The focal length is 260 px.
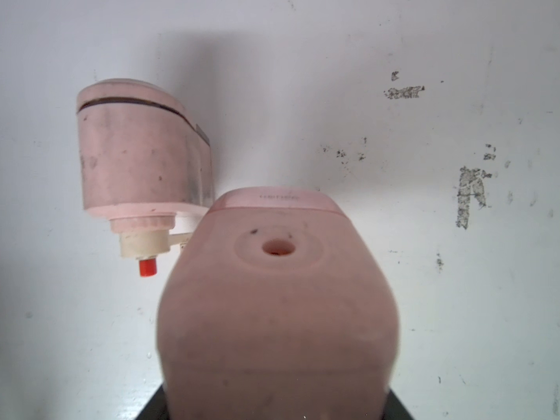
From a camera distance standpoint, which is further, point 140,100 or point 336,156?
point 336,156

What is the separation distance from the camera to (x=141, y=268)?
0.493 ft

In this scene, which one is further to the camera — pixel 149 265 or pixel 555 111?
pixel 555 111

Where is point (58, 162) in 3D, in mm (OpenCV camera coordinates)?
(-182, -36, 214)

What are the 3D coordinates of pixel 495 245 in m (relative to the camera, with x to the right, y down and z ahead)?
(0.169, 0.027, 0.211)

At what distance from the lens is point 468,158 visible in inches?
8.51

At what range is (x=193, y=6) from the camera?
22.3cm

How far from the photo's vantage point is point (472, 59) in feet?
0.73

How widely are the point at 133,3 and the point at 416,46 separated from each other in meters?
0.24

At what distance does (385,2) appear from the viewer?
0.22 meters

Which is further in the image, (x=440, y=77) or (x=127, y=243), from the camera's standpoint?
(x=440, y=77)

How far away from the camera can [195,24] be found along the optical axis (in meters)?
0.22

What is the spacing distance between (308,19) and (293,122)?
82mm

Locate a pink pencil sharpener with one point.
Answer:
[278, 310]

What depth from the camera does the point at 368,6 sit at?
0.22 m

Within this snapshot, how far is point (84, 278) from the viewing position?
208 mm

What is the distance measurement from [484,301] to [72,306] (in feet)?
1.07

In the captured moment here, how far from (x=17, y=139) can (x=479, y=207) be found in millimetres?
379
